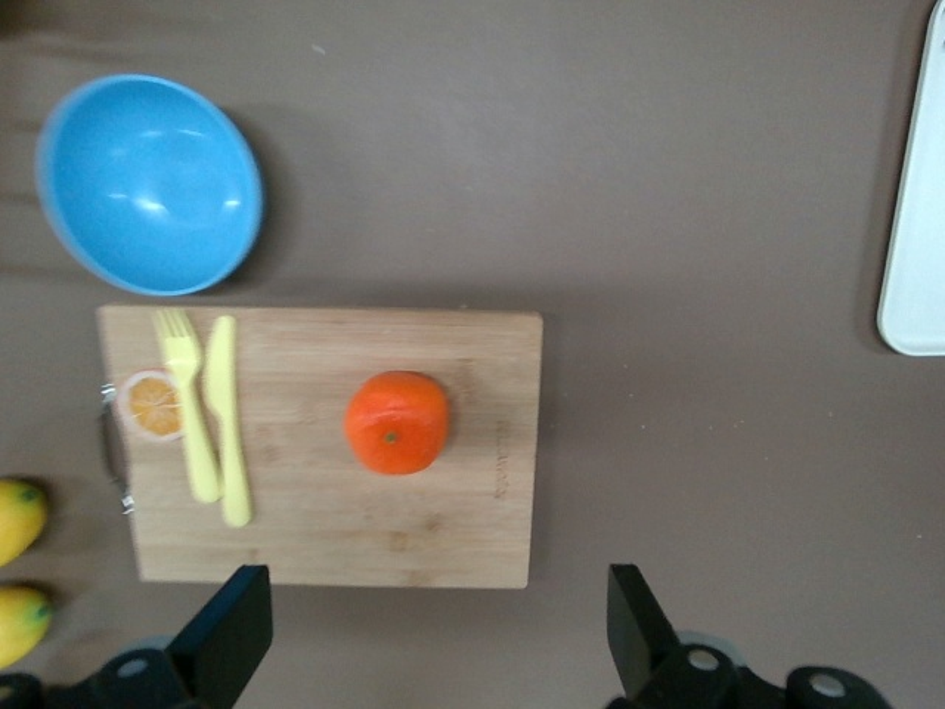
Q: If the end effector travels 100 millimeters straight along where it's pointed, does it stop short of the pale yellow knife @ (222,346)? (Y/N)
A: Y
Q: How close are the fingertips to the blue bowl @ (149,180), distance-wise? Use a full sentence.
A: The distance separating the blue bowl from the fingertips is 370 millimeters.
Q: How much should the claw move across and up or down to aim at the pale yellow knife @ (222,346)? Use a full sentence.
A: Aligning the claw with the pale yellow knife @ (222,346) in the tool frame takes 181 millimeters left and 50 millimeters up.
Q: Between the orange @ (399,412) and the cutting board @ (335,523), which sits closer to the tool tip? Use a full sentence.
A: Of the orange @ (399,412) and the cutting board @ (335,523), the fingers are closer to the orange.
